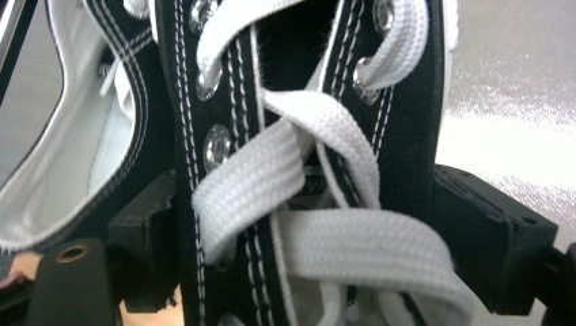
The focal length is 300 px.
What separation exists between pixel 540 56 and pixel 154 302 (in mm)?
402

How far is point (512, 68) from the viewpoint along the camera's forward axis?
12.17 inches

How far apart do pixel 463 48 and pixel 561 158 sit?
14.7 cm

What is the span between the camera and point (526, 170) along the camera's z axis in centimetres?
29.5

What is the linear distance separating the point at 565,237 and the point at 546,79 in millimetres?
157

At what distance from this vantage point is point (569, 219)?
0.918ft

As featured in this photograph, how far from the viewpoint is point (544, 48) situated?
0.30 m

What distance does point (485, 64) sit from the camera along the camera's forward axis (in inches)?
12.43

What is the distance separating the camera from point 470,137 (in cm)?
31.1

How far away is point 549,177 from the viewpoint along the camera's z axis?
11.40 inches

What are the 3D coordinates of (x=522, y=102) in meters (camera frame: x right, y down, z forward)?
(0.243, -0.062, 0.303)

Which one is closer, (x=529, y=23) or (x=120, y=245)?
(x=120, y=245)

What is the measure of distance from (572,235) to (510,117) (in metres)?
0.12

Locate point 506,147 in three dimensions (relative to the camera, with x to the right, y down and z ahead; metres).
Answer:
(0.225, -0.016, 0.302)

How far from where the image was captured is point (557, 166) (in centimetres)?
28.9

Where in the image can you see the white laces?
[306, 204]
